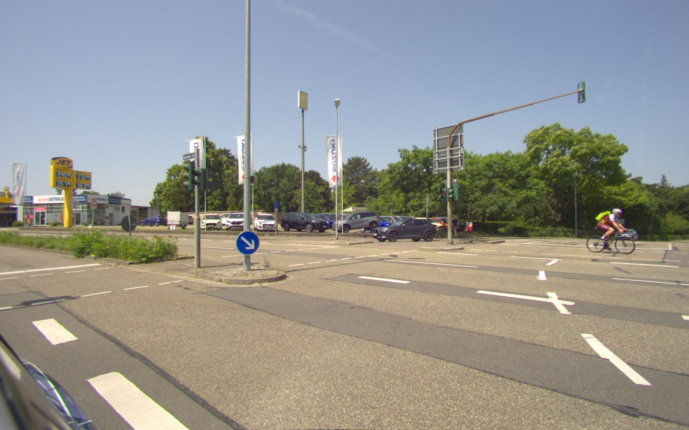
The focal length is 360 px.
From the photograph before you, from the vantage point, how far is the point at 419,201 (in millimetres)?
29731

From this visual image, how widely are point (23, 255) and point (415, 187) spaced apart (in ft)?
86.8

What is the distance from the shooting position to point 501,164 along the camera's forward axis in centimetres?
3697

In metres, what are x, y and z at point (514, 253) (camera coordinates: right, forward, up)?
(7.08, 14.45, -1.54)

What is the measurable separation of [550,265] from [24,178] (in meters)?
56.9

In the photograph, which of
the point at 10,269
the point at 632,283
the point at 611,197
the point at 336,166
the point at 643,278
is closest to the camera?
the point at 632,283

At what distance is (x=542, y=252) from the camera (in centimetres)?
1472

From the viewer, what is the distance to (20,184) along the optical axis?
44364 mm

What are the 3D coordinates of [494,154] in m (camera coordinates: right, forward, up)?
(17.77, 40.97, 6.62)

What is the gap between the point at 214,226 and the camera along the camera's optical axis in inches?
1228

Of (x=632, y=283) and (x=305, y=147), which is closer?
(x=632, y=283)

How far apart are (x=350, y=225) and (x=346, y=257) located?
55.4 feet

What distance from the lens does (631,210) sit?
222 ft

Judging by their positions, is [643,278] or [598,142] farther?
[598,142]

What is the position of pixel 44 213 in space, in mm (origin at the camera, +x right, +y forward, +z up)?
(-45157, 54883, 73)

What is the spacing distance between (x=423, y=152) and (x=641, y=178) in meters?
57.8

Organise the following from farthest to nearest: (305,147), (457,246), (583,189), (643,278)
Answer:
1. (583,189)
2. (305,147)
3. (457,246)
4. (643,278)

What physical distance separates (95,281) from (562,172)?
54455mm

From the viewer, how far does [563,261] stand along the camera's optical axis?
11.6 meters

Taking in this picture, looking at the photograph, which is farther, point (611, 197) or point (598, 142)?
point (611, 197)

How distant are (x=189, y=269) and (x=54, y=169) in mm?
41405

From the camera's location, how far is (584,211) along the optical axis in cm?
5624

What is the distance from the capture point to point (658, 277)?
329 inches
